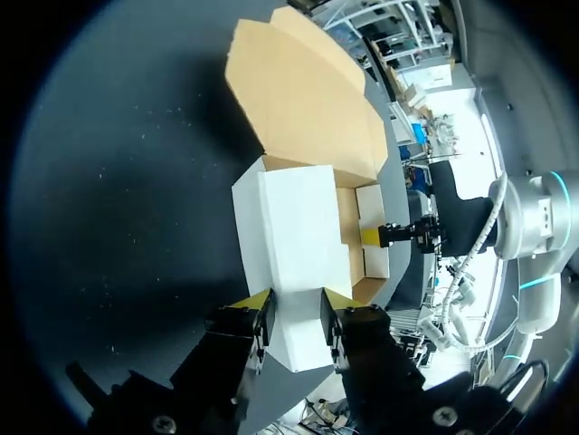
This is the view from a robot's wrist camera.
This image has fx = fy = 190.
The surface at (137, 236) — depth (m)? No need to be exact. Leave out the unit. 0.08
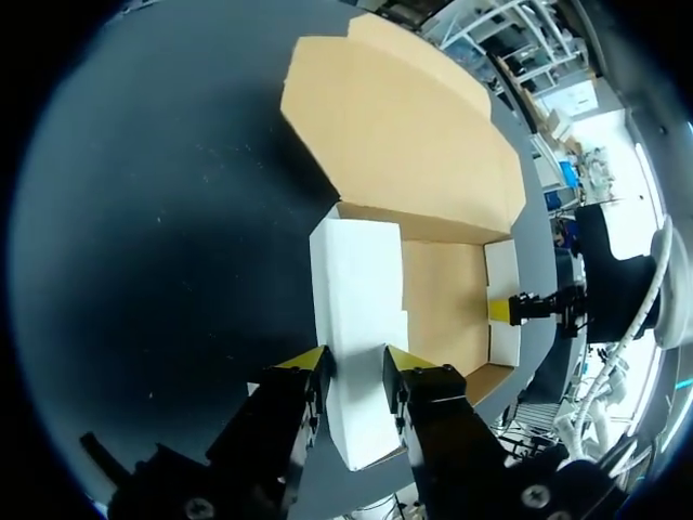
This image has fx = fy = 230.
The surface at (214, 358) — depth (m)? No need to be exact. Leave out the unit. 0.10
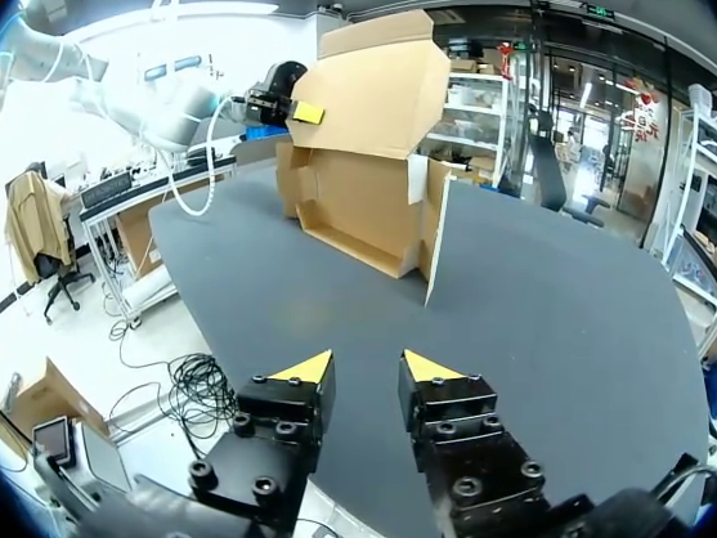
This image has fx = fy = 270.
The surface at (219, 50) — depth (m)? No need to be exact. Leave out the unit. 1.42
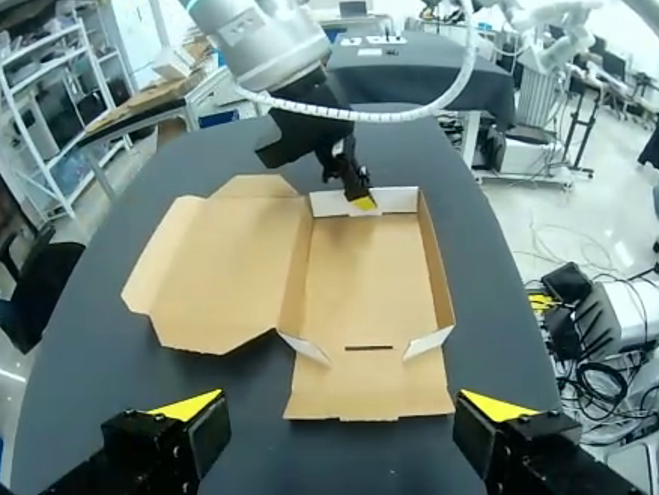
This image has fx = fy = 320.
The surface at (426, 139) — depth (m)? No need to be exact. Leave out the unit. 0.57
